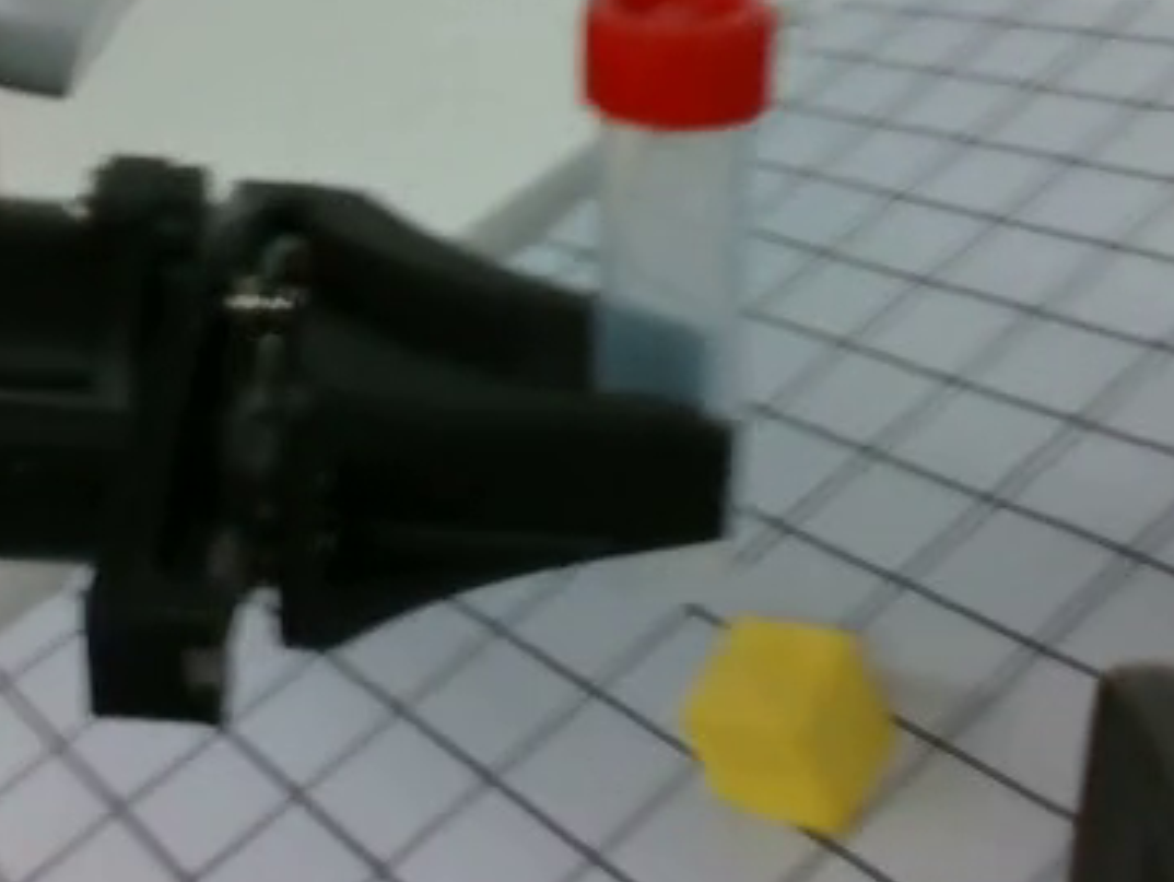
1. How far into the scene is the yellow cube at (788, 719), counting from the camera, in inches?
18.0 inches
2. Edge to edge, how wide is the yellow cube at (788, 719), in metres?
0.051 metres
